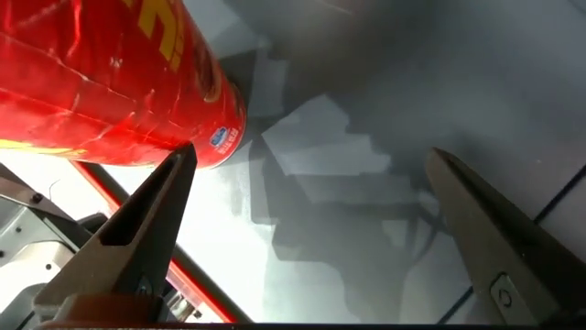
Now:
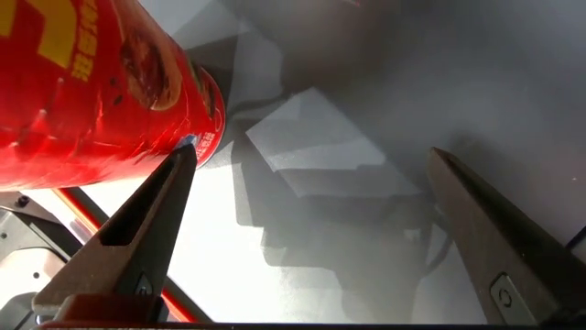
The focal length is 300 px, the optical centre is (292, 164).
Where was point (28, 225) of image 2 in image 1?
[42, 219]
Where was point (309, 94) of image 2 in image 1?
[319, 101]
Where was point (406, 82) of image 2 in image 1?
[403, 95]
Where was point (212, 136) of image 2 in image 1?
[236, 132]
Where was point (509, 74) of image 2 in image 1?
[493, 91]
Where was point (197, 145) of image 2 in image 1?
[226, 138]
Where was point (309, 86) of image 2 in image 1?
[319, 93]
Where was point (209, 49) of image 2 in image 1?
[231, 60]
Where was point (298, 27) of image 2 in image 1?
[310, 44]
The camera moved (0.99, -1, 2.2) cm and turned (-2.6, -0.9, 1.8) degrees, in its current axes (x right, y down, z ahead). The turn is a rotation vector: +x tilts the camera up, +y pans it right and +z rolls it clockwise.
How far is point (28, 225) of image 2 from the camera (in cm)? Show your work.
Match in image 1: (42, 219)
Lens distortion: small
Corrected for the turn = (42, 219) rotated by (2.6, 0.9, -1.8) degrees = (53, 212)
Parallax in x = 53 − 28 = 25 px
Pixels from centre = 53 − 292 = -239 px
Depth = (focal length × move right − pixels from centre × move ahead) ÷ parallax = (300 × 0.99 − (-239) × 2.2) ÷ 25 = (297 − (-525.8)) ÷ 25 = 822.8 ÷ 25 = 32.9 cm
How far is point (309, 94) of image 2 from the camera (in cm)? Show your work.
Match in image 1: (319, 101)
Lens distortion: small
Corrected for the turn = (319, 101) rotated by (2.6, 0.9, -1.8) degrees = (322, 86)
Parallax in x = 322 − 309 = 13 px
Pixels from centre = 322 − 292 = 30 px
Depth = (focal length × move right − pixels from centre × move ahead) ÷ parallax = (300 × 0.99 − 30 × 2.2) ÷ 13 = (297 − 66) ÷ 13 = 231 ÷ 13 = 17.8 cm
